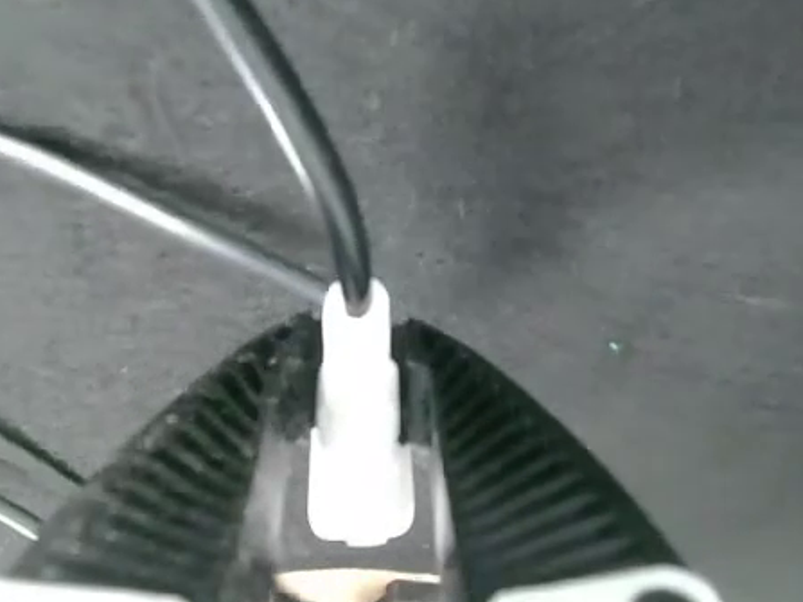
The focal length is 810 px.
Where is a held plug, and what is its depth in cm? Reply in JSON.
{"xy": [363, 439], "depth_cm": 12.0}
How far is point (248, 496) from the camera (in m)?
0.09
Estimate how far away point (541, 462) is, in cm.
9.9
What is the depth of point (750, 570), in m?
0.21
